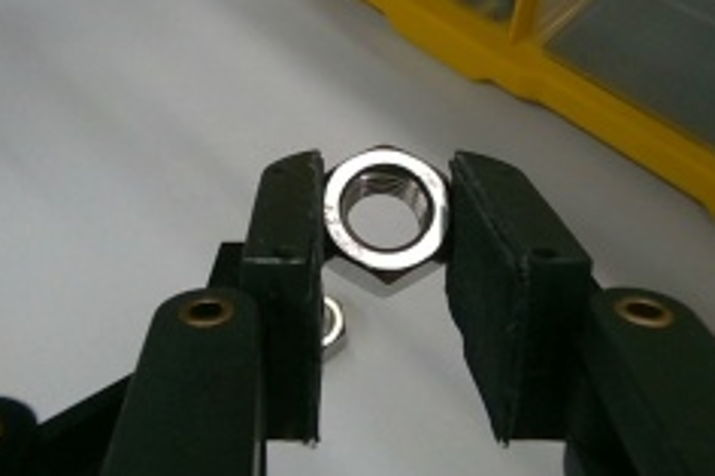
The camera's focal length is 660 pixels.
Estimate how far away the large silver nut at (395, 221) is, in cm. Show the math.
Real size ≈ 1.8 cm
Endpoints: (355, 158), (423, 265)
Apparent size = sqrt((423 - 355)^2 + (265 - 158)^2) = 127 px
Depth = focal length * real size / apparent size = 660 * 1.8 / 127 = 9.4 cm
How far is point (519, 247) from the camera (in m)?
0.073
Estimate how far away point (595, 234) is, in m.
0.251
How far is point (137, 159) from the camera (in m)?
0.287
